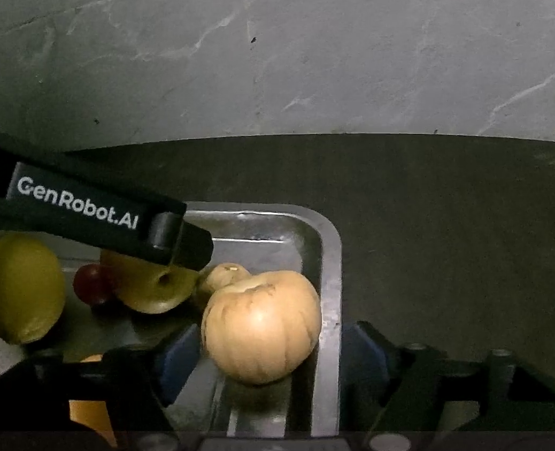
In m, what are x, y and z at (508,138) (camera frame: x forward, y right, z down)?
(0.275, 0.191, -0.073)

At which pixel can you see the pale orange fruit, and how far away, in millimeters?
(263, 325), 116 millimeters

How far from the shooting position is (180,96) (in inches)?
11.14

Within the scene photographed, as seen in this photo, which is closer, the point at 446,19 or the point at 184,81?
the point at 446,19

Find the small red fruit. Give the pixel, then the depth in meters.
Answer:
[92, 285], 0.180 meters

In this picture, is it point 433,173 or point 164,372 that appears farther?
point 433,173

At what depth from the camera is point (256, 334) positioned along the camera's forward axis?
116 mm

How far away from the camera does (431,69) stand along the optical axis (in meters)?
0.25

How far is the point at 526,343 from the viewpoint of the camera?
0.15 metres

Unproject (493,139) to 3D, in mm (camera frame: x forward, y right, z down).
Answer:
(274, 174, -70)

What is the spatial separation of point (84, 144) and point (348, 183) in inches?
9.23

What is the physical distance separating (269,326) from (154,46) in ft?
0.75

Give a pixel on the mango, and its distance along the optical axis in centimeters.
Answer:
(20, 296), 15.4 centimeters

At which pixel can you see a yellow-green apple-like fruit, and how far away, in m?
(156,288), 0.170 m

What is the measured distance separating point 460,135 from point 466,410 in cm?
23.1

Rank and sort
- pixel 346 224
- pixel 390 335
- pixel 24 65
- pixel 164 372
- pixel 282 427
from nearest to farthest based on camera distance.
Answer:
pixel 164 372 → pixel 282 427 → pixel 390 335 → pixel 346 224 → pixel 24 65

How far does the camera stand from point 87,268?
0.18 meters

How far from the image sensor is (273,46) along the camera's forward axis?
252 millimetres

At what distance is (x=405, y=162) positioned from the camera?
0.846 ft

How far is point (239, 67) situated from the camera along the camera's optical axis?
0.870 ft
